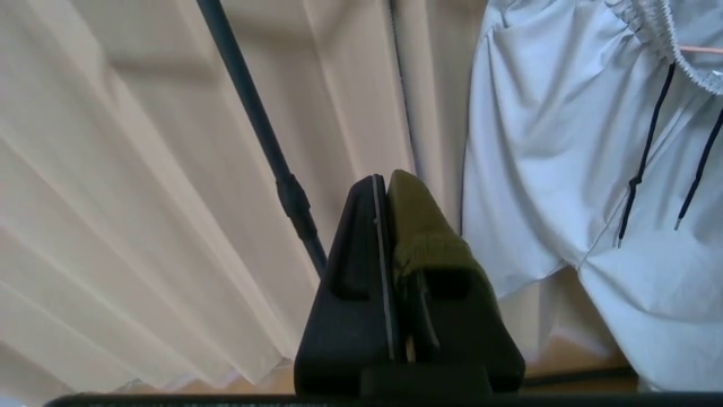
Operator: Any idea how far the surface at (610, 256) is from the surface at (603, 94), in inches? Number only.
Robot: 9.3
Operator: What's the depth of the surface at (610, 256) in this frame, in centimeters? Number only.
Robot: 51.9
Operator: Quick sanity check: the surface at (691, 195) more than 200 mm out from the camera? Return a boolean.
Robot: true
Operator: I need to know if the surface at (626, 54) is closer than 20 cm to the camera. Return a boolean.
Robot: false
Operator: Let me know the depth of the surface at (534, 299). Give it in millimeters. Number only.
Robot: 843
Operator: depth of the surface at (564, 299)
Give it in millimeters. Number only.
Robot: 924
